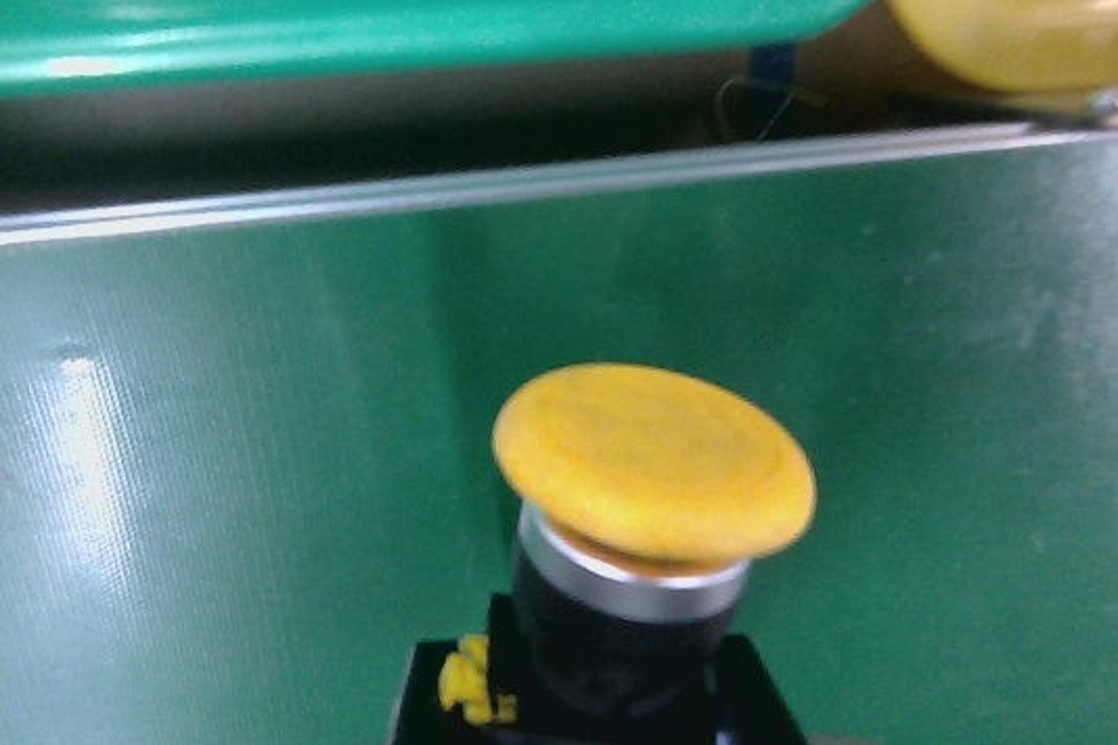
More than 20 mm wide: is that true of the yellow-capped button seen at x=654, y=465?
yes
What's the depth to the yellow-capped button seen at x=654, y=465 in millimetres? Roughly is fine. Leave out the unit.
133
